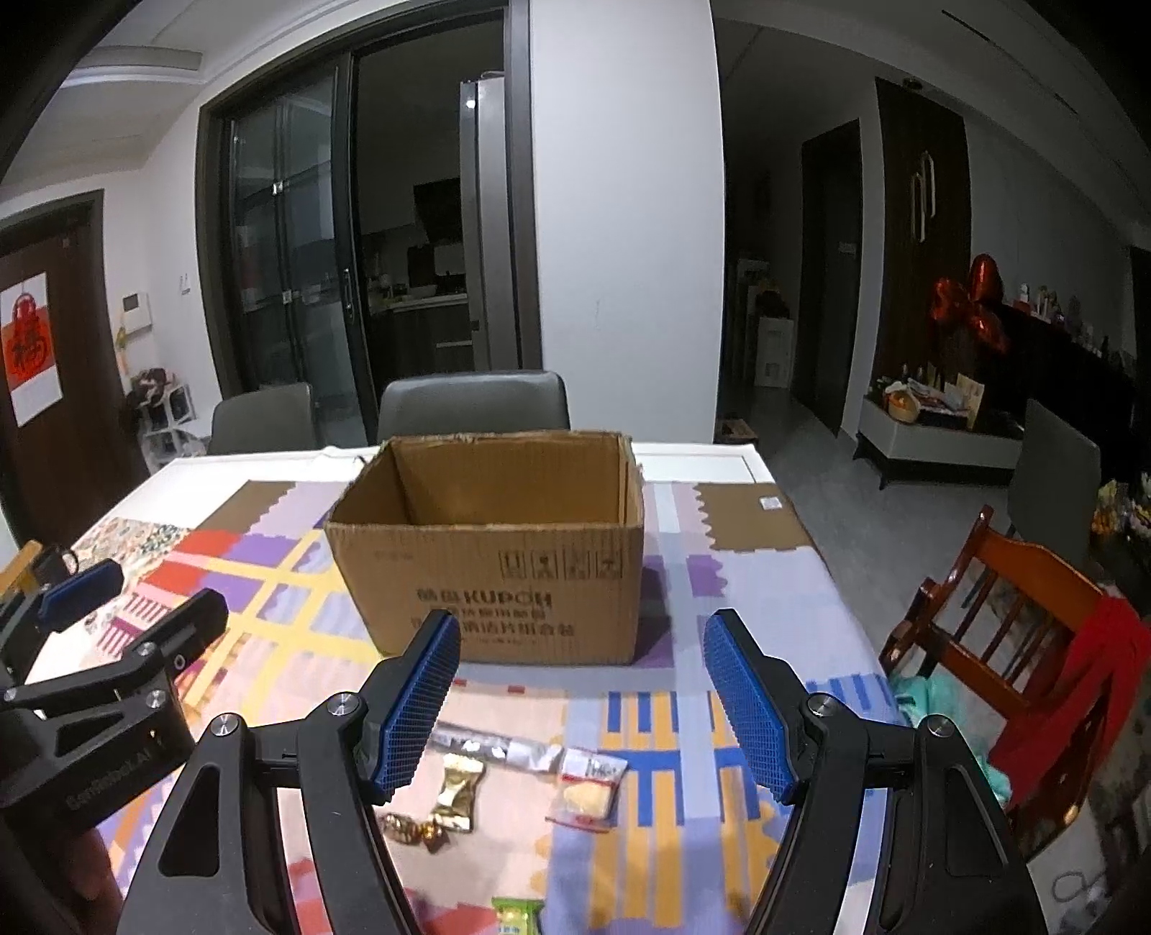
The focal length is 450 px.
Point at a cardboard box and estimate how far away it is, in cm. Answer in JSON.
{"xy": [517, 534], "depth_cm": 27.7}
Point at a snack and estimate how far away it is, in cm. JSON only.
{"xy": [453, 806], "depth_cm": 23.5}
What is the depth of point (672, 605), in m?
0.41
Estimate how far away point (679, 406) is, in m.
1.47
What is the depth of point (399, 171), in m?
2.66
